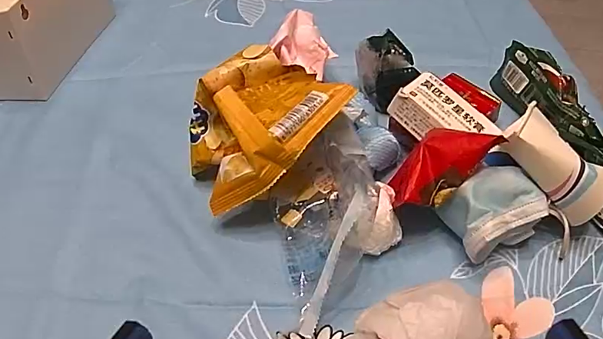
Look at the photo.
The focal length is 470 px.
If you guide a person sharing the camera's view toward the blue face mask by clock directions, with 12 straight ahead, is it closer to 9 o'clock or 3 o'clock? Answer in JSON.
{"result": "3 o'clock"}
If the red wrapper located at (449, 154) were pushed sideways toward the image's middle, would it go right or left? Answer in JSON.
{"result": "left"}
